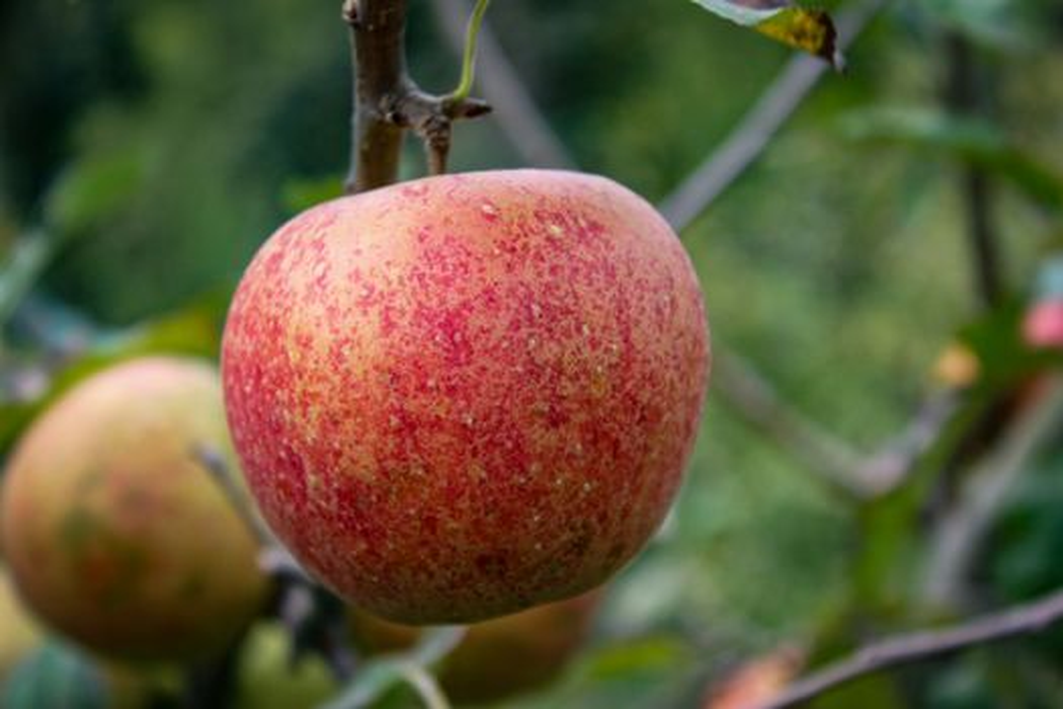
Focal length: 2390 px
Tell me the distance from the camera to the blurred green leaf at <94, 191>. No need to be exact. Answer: 633 millimetres
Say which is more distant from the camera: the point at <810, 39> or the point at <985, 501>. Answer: The point at <985, 501>
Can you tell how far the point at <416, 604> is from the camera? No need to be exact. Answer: 418 millimetres
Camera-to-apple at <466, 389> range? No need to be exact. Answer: 408 millimetres
